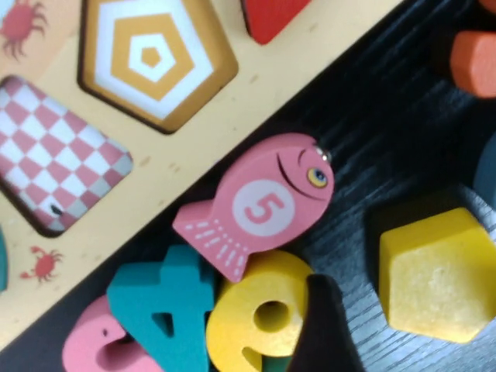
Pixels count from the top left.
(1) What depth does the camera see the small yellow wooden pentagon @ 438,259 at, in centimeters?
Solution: approximately 12.0 cm
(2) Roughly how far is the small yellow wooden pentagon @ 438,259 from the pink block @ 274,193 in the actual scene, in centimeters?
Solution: approximately 4.6 cm
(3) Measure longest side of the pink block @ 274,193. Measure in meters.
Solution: approximately 0.040 m
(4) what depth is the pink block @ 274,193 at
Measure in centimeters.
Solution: approximately 11.2 cm
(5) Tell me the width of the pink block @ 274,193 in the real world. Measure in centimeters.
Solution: approximately 2.3 cm
